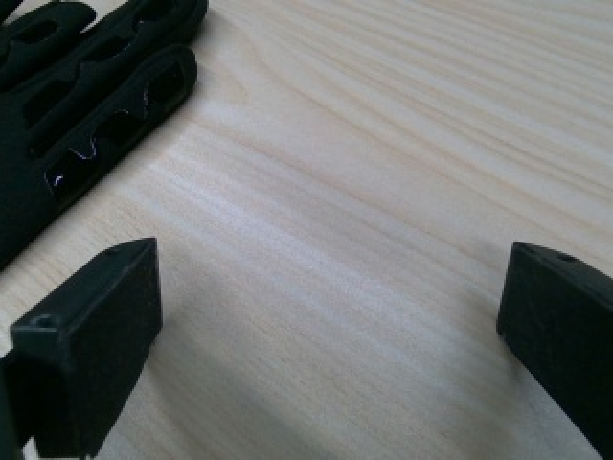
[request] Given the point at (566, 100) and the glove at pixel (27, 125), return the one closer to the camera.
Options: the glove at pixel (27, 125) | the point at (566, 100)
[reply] the glove at pixel (27, 125)
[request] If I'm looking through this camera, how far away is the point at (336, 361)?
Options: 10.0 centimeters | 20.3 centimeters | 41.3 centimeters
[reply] 10.0 centimeters
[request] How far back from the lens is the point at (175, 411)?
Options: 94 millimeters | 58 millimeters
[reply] 94 millimeters
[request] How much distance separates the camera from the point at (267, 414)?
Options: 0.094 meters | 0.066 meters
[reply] 0.094 meters
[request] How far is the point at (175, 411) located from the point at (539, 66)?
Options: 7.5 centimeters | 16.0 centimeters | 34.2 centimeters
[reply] 16.0 centimeters
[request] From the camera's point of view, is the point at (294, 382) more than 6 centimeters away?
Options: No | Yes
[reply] Yes
